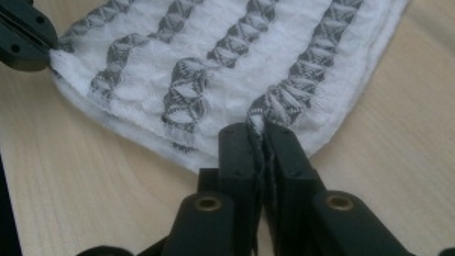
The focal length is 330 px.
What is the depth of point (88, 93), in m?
0.128
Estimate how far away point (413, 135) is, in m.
0.126
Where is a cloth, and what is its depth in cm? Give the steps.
Position in the image: (237, 35)
Edge pixels: (52, 58), (378, 58)
Size in pixels = 378 − 52 = 326 px
Physical size ≈ 14.4 cm
Depth = focal length × physical size / size in pixels = 330 × 14.4 / 326 = 14.6 cm
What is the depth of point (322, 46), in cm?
14.7
